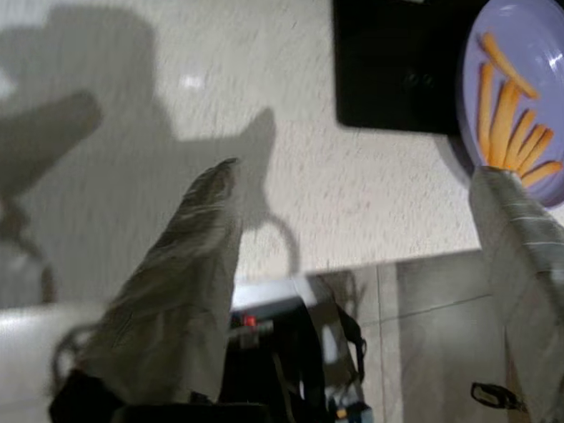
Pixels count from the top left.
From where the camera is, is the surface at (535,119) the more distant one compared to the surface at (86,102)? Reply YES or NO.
YES
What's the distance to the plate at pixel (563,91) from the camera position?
432 millimetres or so.
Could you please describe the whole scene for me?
The view looks down past two grey, wrapped-looking gripper fingers at a pale speckled countertop with shadows cast across it. Toward the upper right are a flat black object and a dish of orange-yellow, stick-shaped food. Below the counter's edge, a tiled floor and some dark and white equipment can be seen.
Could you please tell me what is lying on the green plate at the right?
The plate is purple; it holds fries.
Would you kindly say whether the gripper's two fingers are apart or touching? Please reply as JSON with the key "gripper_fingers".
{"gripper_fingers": "apart"}
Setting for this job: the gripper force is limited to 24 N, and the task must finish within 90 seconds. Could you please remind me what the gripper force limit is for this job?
The gripper force is limited to 24 N.
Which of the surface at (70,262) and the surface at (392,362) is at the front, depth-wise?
The closer one is the surface at (70,262).
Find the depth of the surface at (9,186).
I'd estimate 231 millimetres.
